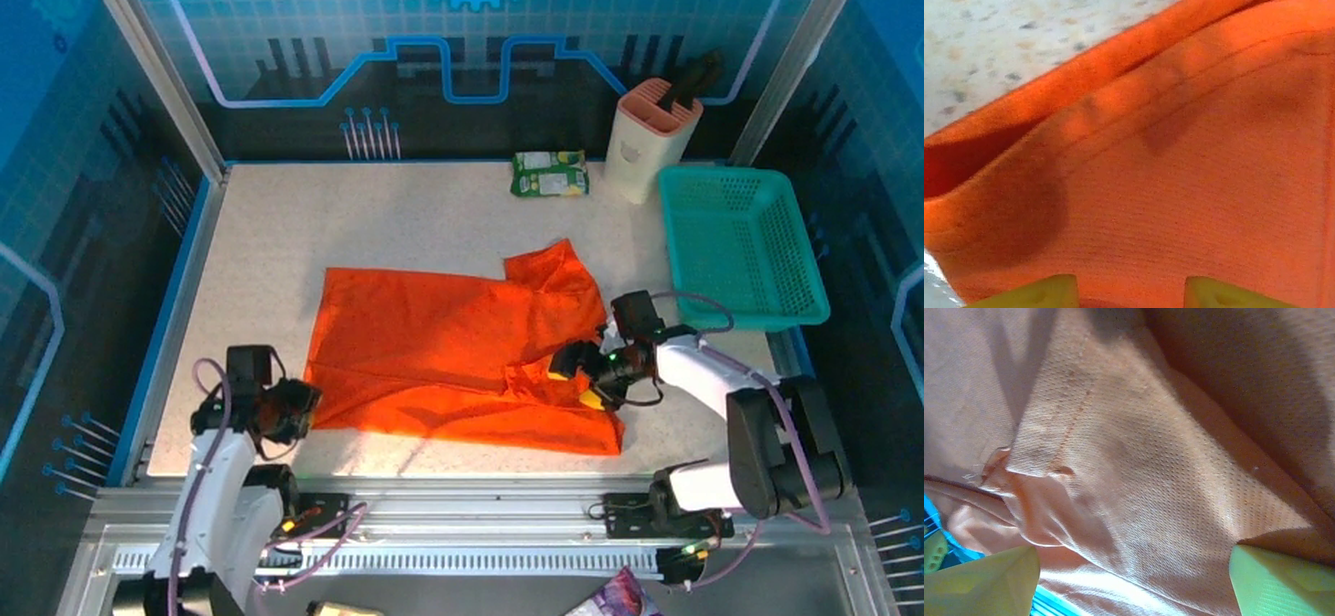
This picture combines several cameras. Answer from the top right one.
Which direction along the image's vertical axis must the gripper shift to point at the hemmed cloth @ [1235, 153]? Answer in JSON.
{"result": "up"}

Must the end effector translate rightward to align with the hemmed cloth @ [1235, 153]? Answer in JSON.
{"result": true}

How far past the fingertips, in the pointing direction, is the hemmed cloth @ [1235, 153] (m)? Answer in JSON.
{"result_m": 0.044}

